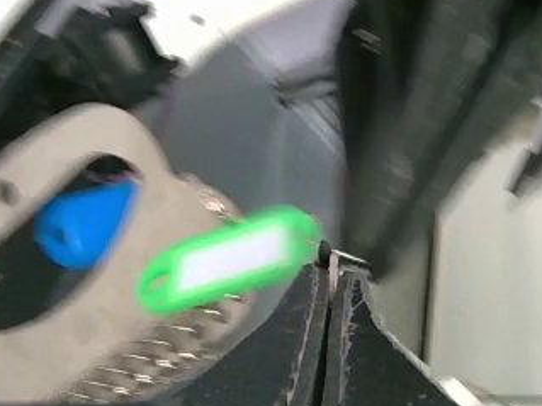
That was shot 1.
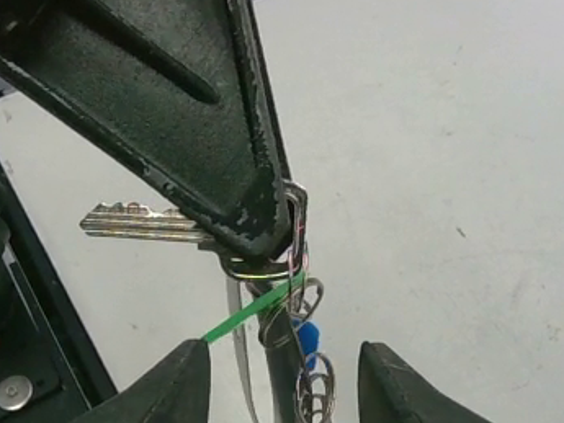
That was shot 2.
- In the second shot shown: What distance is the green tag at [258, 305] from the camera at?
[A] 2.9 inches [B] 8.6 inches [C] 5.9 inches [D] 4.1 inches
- C
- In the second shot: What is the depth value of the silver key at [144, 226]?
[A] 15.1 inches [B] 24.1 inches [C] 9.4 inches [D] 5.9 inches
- D
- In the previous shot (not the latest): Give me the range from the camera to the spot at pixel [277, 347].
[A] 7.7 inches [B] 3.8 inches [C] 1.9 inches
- B
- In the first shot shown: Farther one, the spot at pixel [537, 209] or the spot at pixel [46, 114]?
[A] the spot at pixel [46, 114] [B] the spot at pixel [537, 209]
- B
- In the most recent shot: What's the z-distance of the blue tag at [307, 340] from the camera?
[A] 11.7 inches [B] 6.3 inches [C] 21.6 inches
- B
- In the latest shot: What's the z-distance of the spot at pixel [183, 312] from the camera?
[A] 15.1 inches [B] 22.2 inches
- B
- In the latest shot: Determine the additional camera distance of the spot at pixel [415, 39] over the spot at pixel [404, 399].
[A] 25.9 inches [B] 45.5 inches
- A
